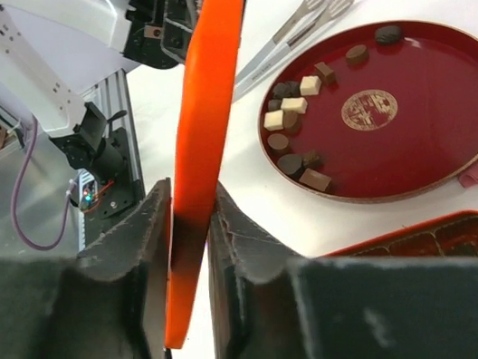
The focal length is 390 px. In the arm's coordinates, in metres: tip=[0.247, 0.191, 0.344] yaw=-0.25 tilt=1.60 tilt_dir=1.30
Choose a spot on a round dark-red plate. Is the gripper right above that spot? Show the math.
Round dark-red plate: at (404, 122)
Spot straight below the gripper: below the image
Offset right in the image ≈ 0.136 m
Offset up in the image ≈ 0.258 m
Image right, in the arm's axes = (cos(yaw), sin(yaw)) = (cos(-0.25), sin(-0.25)) = (0.969, -0.247)
Image up, in the arm's axes = (-sin(yaw), cos(yaw)) = (0.247, 0.969)
Move = offset right × image right + offset up × image up = 0.136 × (0.969, -0.247) + 0.258 × (0.247, 0.969) = (0.196, 0.216) m
New position = tip + move = (0.247, 0.191) + (0.196, 0.216) = (0.443, 0.407) m
Length of the move = √(0.196² + 0.216²) = 0.292 m
Lined up (within 0.02 m)? 0.292 ≥ 0.02, so no
